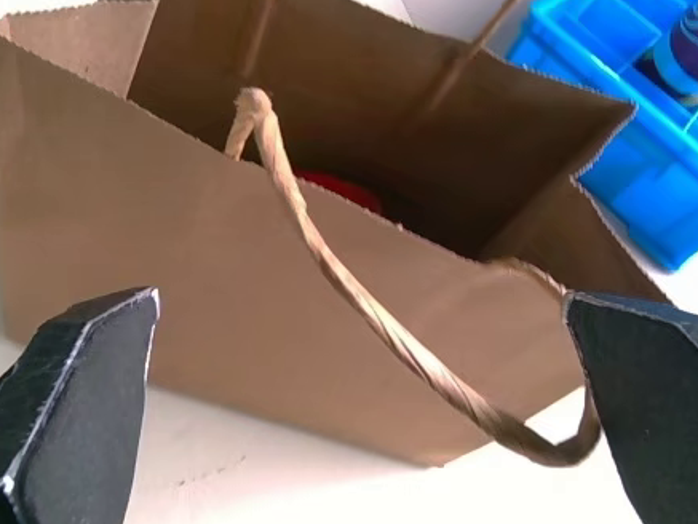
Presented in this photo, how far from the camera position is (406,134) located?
28.1 cm

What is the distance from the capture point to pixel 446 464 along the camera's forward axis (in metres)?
0.280

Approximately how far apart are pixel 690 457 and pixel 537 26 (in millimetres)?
352

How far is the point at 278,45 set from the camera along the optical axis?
0.823 ft

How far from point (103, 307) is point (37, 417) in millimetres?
26

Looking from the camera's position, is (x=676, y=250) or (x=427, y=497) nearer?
(x=427, y=497)

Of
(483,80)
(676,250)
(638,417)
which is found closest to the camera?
(638,417)

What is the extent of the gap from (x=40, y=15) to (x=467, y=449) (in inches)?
8.67

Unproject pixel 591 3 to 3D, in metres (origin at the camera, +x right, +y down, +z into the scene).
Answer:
(0.189, -0.201, 0.490)

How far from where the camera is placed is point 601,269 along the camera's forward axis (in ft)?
0.743

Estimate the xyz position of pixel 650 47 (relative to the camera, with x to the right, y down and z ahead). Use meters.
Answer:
(0.235, -0.167, 0.494)

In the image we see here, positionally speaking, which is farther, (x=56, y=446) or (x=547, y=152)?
(x=547, y=152)

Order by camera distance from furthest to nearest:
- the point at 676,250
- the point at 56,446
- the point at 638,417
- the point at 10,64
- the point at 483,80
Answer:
1. the point at 676,250
2. the point at 483,80
3. the point at 10,64
4. the point at 638,417
5. the point at 56,446

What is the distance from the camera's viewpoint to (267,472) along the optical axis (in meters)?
0.253

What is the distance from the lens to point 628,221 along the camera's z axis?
1.430 ft

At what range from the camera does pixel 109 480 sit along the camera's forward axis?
76 millimetres

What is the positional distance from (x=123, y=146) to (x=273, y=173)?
0.153ft

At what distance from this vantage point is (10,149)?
15.4 centimetres

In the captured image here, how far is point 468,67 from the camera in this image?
25.0cm

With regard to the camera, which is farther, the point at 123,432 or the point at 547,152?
the point at 547,152

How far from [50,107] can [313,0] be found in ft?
0.408

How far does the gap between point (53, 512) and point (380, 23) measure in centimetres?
21.7

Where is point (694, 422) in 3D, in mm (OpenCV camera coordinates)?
(40, 18, 75)
